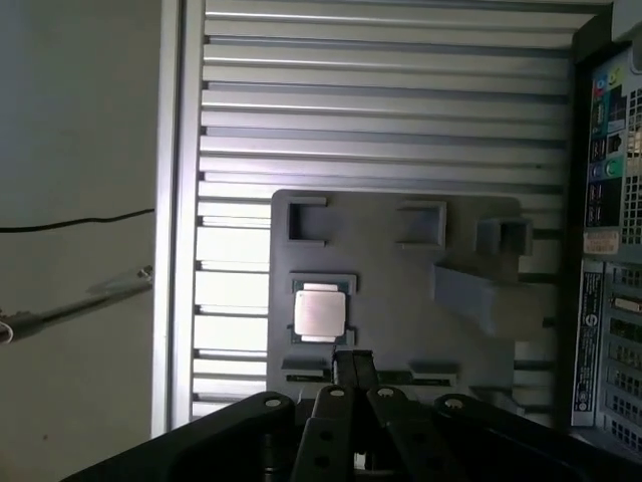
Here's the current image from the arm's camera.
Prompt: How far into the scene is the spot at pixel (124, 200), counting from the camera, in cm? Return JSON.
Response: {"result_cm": 120.8}

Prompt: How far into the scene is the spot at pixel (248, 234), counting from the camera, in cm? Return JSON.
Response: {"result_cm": 35.2}

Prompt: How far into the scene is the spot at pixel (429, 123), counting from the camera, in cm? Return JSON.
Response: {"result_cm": 34.8}

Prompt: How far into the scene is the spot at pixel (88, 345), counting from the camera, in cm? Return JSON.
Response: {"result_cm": 121.2}

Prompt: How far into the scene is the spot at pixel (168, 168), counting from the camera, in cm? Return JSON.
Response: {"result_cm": 34.8}

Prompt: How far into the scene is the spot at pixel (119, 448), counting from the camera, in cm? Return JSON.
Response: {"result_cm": 122.6}

